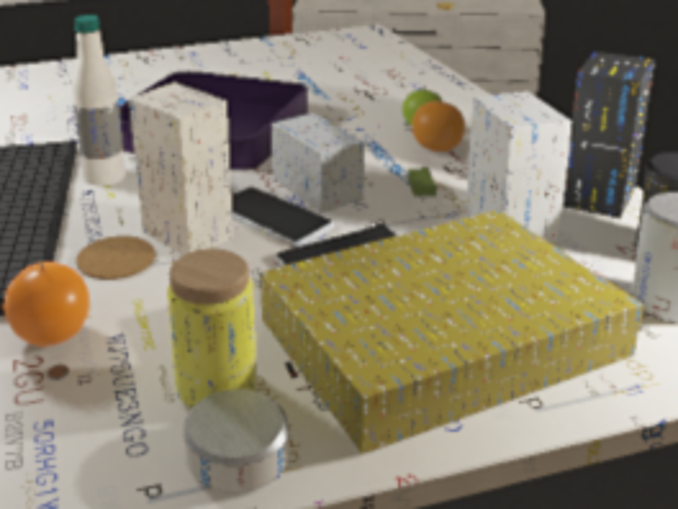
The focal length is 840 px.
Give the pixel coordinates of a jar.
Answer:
(211, 325)

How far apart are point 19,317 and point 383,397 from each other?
0.351m

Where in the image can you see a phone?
(278,217)

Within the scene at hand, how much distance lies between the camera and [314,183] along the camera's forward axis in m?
1.066

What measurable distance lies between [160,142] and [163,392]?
0.289 meters

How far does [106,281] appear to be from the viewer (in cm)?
93.4

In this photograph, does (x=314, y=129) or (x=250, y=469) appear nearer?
(x=250, y=469)

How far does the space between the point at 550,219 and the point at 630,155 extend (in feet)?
0.415

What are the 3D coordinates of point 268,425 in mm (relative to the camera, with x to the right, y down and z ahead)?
(-59, 134, 703)

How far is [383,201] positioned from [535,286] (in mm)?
310

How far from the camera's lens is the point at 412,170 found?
1143 mm

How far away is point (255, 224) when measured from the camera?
1033 millimetres

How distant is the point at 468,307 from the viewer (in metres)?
0.807

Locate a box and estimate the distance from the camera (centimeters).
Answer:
(517, 160), 95.4 centimeters

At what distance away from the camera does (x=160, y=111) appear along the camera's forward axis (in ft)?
2.963

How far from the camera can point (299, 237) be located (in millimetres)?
1007

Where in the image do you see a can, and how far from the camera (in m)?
(237, 440), 0.687 m

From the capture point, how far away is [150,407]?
76.7 centimetres

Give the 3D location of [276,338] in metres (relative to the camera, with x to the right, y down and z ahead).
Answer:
(-0.065, 0.080, 0.852)
